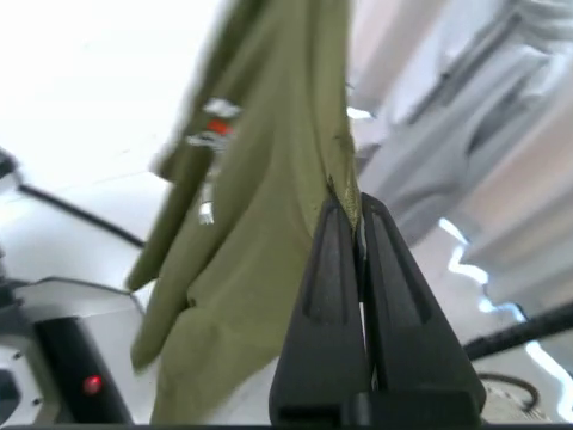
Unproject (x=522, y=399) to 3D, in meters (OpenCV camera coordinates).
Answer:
(0.415, 0.326, 0.641)

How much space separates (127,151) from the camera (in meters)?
1.24

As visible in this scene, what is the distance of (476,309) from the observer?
1.27 meters

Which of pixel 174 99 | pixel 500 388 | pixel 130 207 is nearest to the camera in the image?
pixel 500 388

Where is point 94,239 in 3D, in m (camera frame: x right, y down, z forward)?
(-0.503, 0.064, 1.056)

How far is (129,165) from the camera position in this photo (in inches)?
47.59

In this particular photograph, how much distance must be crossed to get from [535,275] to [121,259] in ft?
3.98

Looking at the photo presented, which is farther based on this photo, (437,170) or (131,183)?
(131,183)

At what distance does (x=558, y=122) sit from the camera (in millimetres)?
1013

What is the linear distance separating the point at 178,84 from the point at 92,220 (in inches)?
24.31

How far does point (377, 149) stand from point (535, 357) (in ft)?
3.44

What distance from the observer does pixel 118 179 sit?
1175mm

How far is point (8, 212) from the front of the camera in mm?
1013

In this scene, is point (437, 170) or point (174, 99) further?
point (174, 99)

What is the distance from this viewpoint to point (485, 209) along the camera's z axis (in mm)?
1293

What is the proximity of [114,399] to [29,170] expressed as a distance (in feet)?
2.43

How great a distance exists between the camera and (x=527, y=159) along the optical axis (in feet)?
3.68

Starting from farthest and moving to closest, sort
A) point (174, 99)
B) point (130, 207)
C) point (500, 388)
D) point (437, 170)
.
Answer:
1. point (174, 99)
2. point (130, 207)
3. point (500, 388)
4. point (437, 170)

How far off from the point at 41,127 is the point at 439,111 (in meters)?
1.17

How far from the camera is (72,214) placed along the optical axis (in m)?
1.07

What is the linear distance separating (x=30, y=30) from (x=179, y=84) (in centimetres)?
52.5

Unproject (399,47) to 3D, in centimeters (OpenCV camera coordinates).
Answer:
(41.9, -62.5, 139.8)

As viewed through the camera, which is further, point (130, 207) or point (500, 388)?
point (130, 207)
